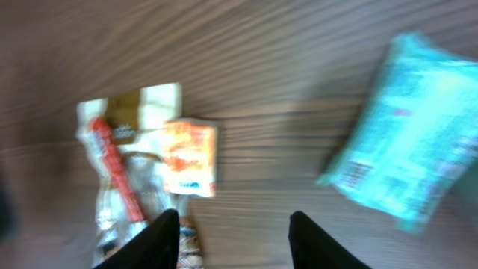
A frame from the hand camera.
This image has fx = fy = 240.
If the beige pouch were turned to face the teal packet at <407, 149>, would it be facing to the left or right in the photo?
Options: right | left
right
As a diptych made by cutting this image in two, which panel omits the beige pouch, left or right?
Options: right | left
right
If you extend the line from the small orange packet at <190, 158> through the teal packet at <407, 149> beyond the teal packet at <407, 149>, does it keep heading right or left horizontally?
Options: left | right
right
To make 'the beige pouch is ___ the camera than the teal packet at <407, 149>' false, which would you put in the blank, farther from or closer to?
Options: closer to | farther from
closer to
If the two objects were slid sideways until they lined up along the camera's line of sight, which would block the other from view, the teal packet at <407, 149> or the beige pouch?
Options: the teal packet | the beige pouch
the teal packet
